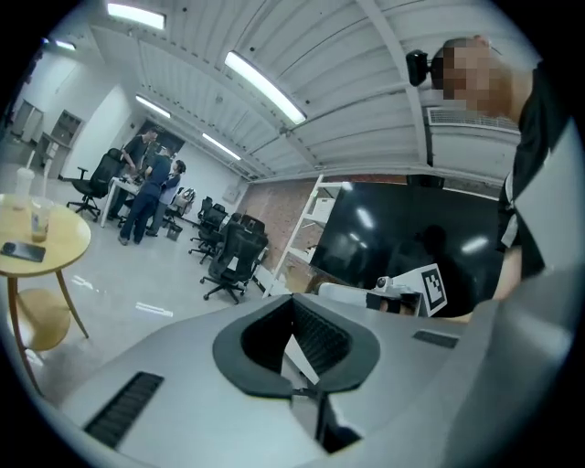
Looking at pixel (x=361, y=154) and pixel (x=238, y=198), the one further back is pixel (x=238, y=198).
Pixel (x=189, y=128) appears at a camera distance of 298 cm.
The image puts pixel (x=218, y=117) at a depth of 247 cm.
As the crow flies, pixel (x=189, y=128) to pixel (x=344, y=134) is 431 cm.
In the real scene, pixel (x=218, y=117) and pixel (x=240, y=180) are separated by 261 cm, point to point.
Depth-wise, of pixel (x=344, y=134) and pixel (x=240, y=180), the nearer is pixel (x=344, y=134).
